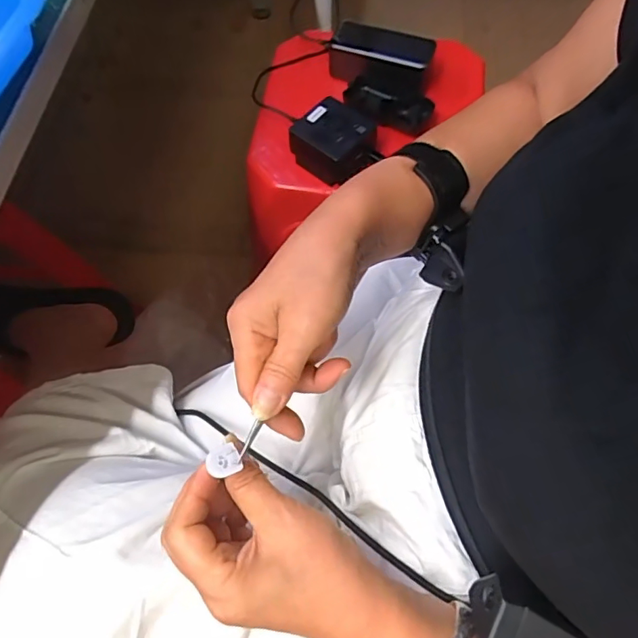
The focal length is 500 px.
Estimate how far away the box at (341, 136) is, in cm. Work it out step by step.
Edges: (302, 167), (366, 117)
Physical size ≈ 9.4 cm
Apparent size = sqrt((366 - 302)^2 + (167 - 117)^2) = 81 px
Depth = focal length * physical size / apparent size = 500 * 9.4 / 81 = 58.0 cm
